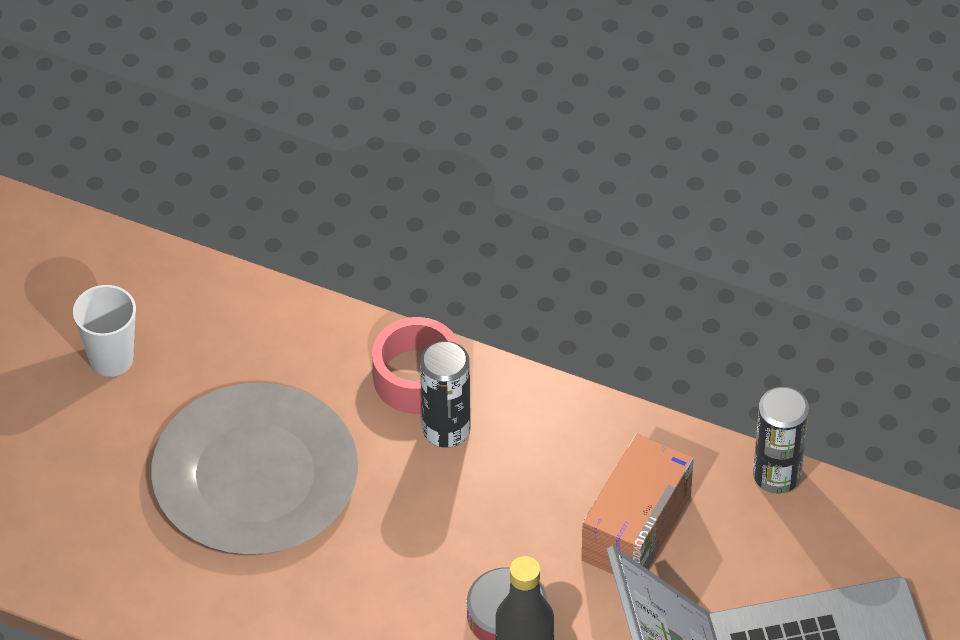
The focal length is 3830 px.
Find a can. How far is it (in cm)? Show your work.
Pixel: (445, 394)
Opposite edges: (421, 394), (469, 394)
Size in the image = 469 - 421 = 48 px
Physical size ~ 5.2 cm
Depth = focal length * physical size / size in the image = 3830 * 5.2 / 48 = 414.9 cm
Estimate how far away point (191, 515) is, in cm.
413.3
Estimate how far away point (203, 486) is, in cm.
416.4
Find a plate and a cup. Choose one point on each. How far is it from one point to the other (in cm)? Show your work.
Plate: at (254, 468), depth ~ 417.7 cm
Cup: at (107, 328), depth ~ 426.3 cm
Difference across the image ~ 22.7 cm
Depth difference = 426.3 - 417.7 = 8.6 cm
Straight-line distance = sqrt(difference across the image**2 + depth difference**2) = sqrt(22.7**2 + 8.6**2) = 24.3 cm
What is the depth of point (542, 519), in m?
4.140
